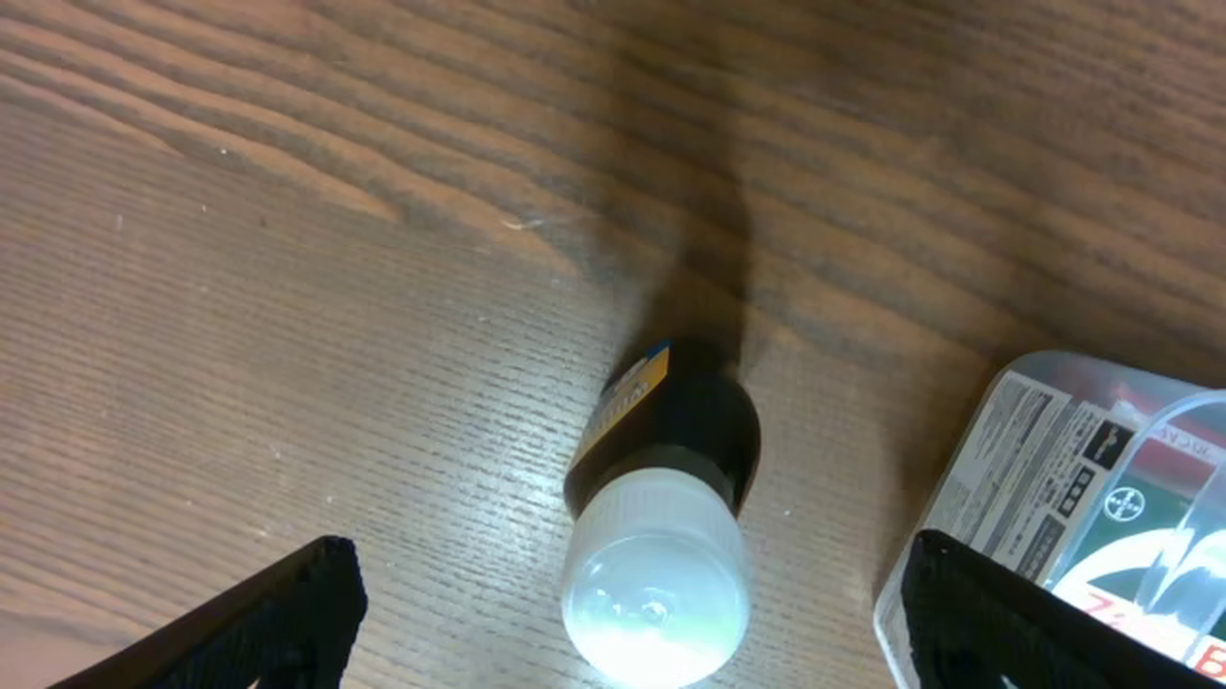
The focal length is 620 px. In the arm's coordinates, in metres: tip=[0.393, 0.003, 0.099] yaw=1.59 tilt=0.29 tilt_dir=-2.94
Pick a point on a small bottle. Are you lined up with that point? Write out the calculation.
Small bottle: pixel (665, 458)
Going straight down, the gripper lands at: (611, 565)
Offset right in the picture ≈ 0.008 m
Offset up in the picture ≈ 0.010 m
Picture right, in the arm's axes = (cos(yaw), sin(yaw)) = (cos(1.59), sin(1.59)) = (-0.019, 1.000)
Picture up, in the arm's axes = (-sin(yaw), cos(yaw)) = (-1.000, -0.019)
Move = offset right · picture right + offset up · picture up = 0.008 · (-0.019, 1.000) + 0.010 · (-1.000, -0.019) = (-0.010, 0.008) m
New position = tip + move = (0.393, 0.003) + (-0.010, 0.008) = (0.383, 0.011) m
Distance to move = √((-0.010)² + 0.008²) = 0.013 m
Lined up (within 0.02 m)? 0.013 < 0.02, so yes
